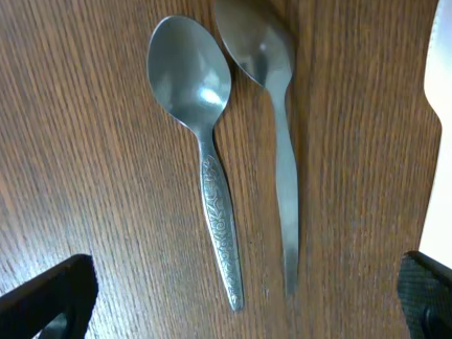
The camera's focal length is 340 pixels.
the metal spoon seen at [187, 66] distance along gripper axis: 54 mm
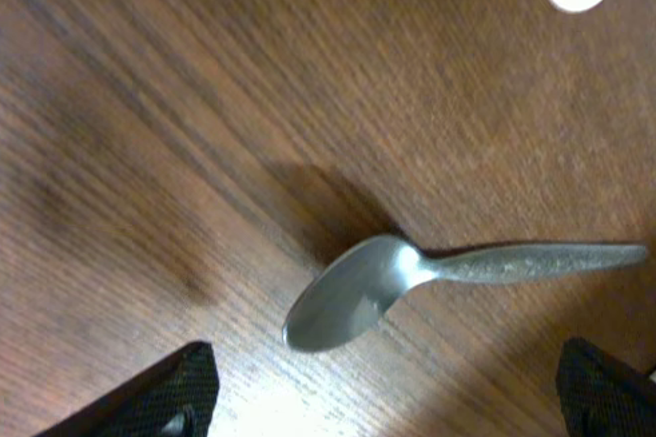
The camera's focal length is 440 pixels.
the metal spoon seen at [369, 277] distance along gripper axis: 22 mm
